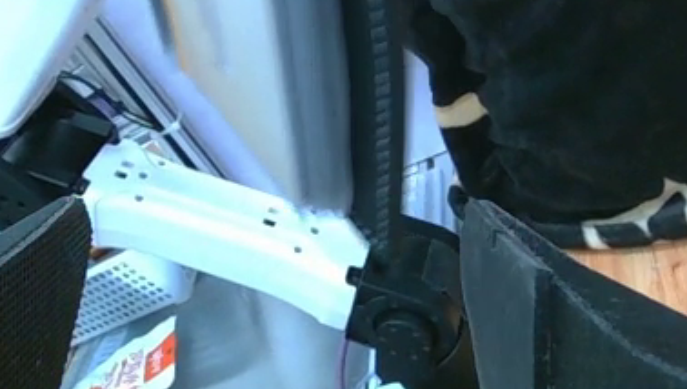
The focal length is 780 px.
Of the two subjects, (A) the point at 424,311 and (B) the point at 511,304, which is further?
(A) the point at 424,311

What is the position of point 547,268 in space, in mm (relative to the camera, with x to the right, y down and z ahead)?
(28, 10, 109)

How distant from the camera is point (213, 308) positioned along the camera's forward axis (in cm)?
84.3

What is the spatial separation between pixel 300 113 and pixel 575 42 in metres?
0.43

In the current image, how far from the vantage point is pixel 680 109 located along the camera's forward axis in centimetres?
52.0

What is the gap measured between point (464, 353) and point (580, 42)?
21.4 cm

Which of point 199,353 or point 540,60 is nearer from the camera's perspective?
point 540,60

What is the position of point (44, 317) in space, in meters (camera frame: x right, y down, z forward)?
(-0.047, 0.019, 0.123)

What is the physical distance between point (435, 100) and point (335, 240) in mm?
188

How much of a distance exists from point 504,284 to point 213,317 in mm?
739

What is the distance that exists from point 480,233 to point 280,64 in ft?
0.15

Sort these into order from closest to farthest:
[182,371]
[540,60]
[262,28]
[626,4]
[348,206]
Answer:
[262,28], [348,206], [626,4], [540,60], [182,371]

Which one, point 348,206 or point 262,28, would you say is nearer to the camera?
point 262,28

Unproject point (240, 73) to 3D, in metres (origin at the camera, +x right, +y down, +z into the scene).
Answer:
(-0.018, -0.021, 0.134)

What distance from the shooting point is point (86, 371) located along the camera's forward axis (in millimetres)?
877

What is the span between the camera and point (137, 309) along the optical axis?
885 millimetres

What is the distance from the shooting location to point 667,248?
0.59 meters

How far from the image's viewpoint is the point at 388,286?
1.592 feet

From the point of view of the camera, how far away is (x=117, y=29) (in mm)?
770

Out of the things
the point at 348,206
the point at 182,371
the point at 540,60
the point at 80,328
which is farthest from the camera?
the point at 80,328

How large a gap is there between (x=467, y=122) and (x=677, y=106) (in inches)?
6.90

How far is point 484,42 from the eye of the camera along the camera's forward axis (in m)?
0.57

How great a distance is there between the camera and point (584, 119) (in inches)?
21.54
